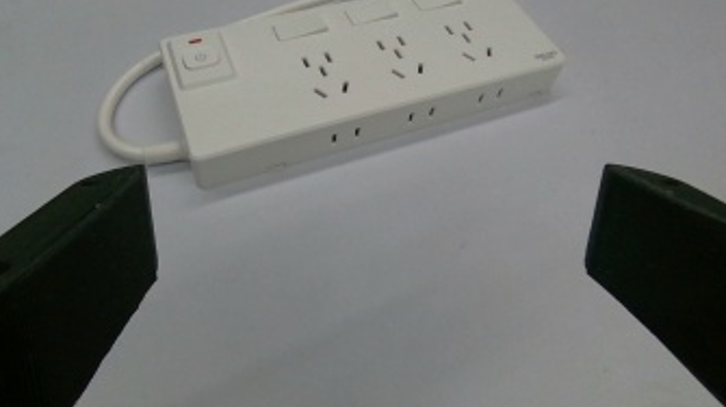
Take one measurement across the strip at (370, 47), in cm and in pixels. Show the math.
Real size ≈ 25.1 cm
Edge pixels: (98, 125), (517, 5)
Apparent size = √((517 − 98)² + (125 − 5)²) = 436 px
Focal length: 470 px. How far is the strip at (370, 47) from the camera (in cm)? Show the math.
Distance = focal length × real size / apparent size = 470 × 25.1 / 436 = 27.1 cm
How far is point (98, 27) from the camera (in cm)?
29.4
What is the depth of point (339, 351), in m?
0.20
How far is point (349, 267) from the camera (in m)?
0.22
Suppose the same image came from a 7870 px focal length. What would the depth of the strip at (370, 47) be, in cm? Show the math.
Distance = focal length × real size / apparent size = 7870 × 25.1 / 436 = 453.1 cm
